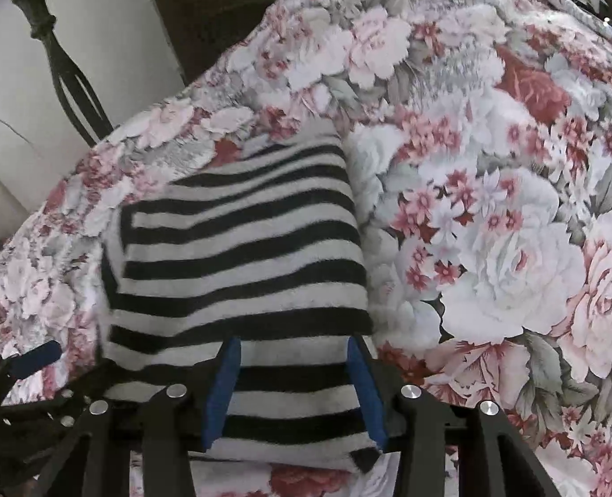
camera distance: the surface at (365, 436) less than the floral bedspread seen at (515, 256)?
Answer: yes
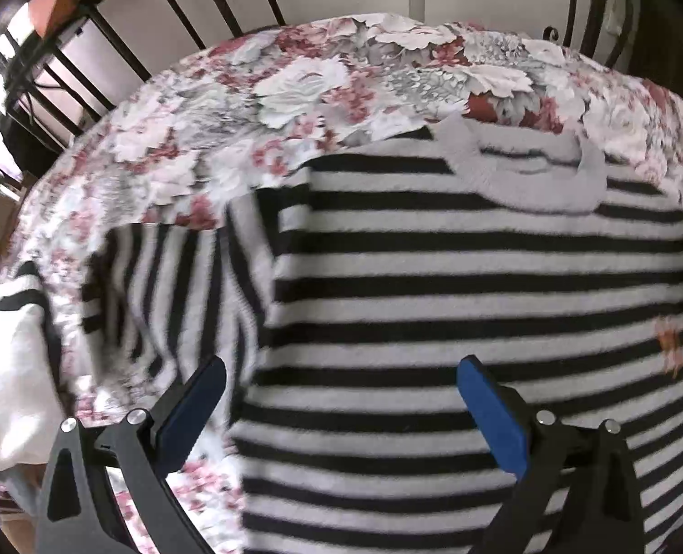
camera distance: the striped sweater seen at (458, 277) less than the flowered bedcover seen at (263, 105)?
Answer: yes
